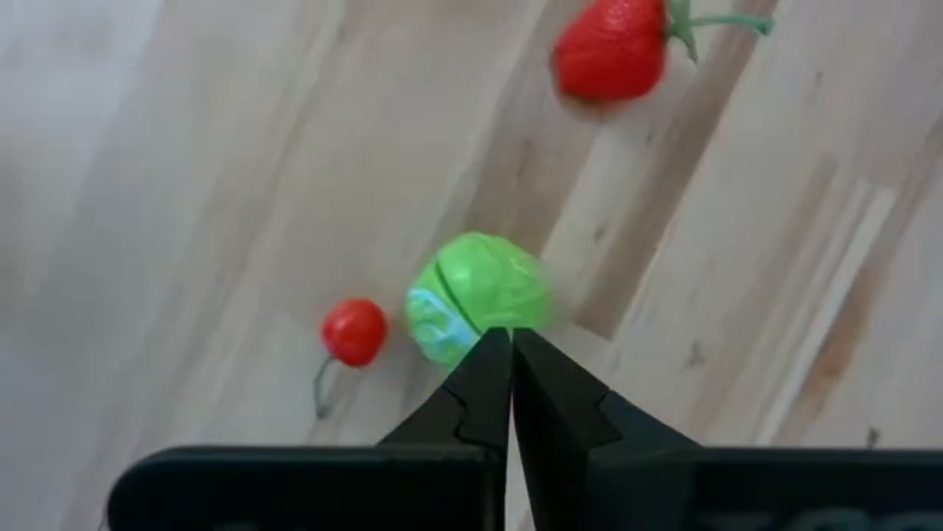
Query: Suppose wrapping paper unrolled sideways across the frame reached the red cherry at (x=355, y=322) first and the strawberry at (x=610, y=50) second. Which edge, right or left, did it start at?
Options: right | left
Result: left
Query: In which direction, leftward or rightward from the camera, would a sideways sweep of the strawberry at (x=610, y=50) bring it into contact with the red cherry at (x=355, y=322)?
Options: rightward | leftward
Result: leftward
